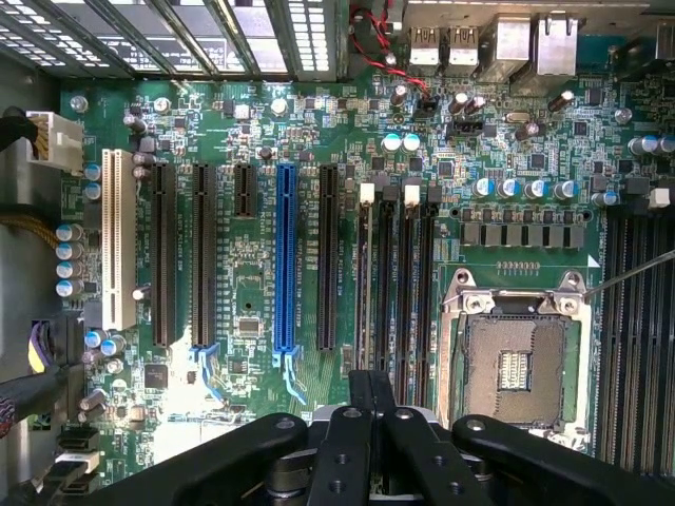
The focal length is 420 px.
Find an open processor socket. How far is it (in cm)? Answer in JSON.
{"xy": [515, 365], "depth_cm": 20.8}
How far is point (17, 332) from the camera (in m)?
0.190
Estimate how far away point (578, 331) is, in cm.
20.9
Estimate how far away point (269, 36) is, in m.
0.164
